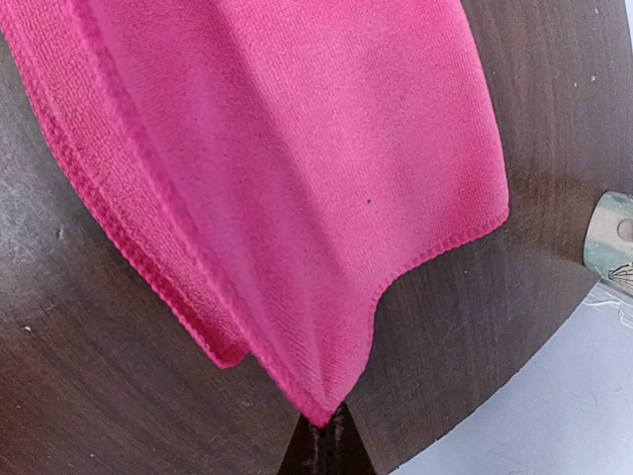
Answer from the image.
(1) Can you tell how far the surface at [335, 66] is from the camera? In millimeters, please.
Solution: ~97 millimetres
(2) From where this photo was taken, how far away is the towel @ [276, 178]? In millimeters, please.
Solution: ~103 millimetres
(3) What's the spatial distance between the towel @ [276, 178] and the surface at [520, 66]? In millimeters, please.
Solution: ~137 millimetres
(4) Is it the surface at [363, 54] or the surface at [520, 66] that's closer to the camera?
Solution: The surface at [363, 54]
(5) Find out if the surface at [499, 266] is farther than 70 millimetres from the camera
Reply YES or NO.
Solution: YES
